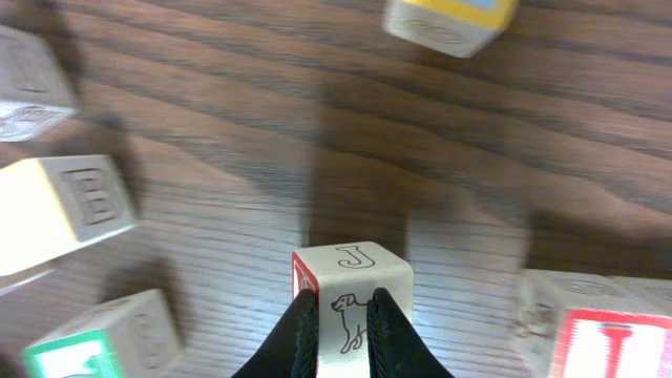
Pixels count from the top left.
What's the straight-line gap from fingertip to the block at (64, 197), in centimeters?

9.1

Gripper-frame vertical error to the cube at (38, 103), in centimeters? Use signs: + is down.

-4.8

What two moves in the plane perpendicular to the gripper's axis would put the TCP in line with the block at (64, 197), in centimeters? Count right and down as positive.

(-8.5, -2.3)

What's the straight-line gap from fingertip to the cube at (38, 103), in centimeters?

11.8

